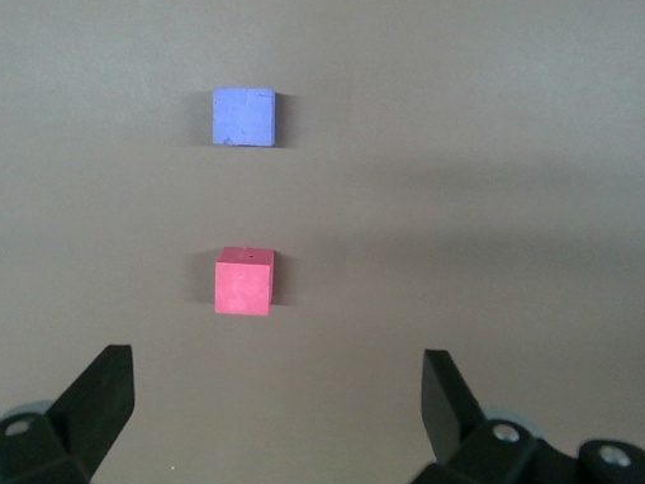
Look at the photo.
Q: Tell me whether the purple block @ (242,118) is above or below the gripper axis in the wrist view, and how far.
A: Around 10.7 cm up, I think.
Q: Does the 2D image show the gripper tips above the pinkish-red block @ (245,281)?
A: No.
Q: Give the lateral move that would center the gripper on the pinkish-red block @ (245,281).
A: About 6.1 cm left.
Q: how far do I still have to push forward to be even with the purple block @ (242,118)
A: Looks like 35.9 cm.
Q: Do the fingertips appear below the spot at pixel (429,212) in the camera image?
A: Yes.
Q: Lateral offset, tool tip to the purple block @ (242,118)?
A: Best guess: 6.0 cm left.
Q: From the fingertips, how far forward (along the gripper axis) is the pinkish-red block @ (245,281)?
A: Roughly 37.0 cm.
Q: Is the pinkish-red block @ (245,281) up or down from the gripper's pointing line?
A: The gripper should go down.
